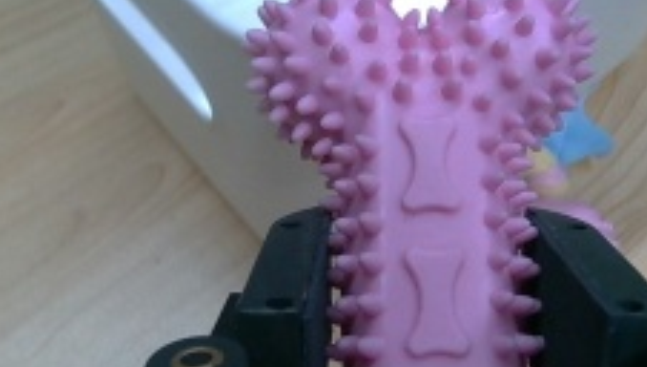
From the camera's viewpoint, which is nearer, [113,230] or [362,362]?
[362,362]

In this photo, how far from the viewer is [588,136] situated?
10.68 inches

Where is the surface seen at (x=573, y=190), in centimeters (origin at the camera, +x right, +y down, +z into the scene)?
(12.5, 0.3, 30.1)

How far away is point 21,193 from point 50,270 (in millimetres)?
44

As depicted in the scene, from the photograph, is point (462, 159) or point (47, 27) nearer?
point (462, 159)

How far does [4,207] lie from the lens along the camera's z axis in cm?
29.2

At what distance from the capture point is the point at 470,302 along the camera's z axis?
7.8cm

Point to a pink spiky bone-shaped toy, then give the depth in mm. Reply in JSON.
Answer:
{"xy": [427, 210], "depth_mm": 82}

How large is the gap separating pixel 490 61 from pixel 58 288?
0.776 feet

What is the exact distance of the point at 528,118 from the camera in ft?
0.302

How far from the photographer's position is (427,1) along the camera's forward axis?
1.163ft

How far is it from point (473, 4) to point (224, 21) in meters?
0.074

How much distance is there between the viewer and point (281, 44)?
0.095 meters

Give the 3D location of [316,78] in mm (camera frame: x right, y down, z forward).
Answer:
(-1, -15, 92)

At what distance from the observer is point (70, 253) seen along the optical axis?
0.280 metres

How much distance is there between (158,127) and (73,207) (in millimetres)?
56

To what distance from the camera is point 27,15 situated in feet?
1.160

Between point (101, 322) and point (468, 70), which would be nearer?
point (468, 70)
